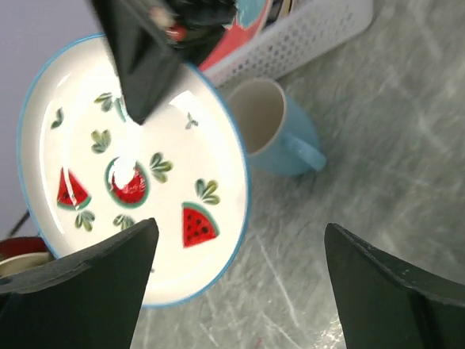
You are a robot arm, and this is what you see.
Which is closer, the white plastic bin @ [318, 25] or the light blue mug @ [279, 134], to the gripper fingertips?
I'd say the light blue mug.

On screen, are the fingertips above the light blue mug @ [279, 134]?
No.

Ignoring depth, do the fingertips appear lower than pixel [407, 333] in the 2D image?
No.

